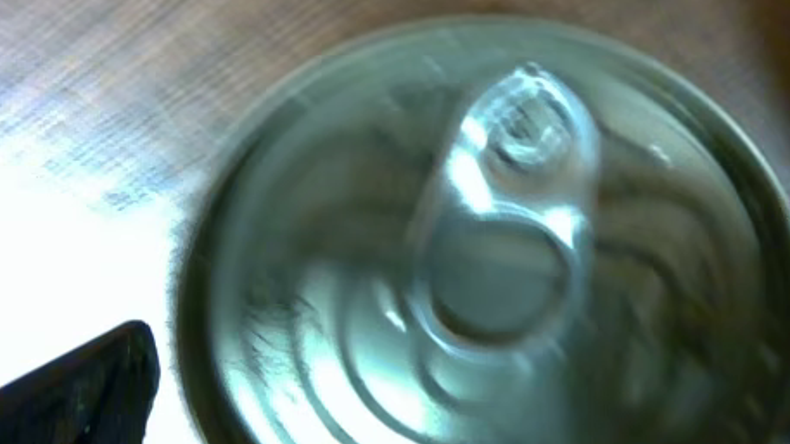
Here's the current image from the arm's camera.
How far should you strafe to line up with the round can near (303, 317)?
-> left 17 millimetres
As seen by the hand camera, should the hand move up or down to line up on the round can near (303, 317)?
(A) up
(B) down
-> A
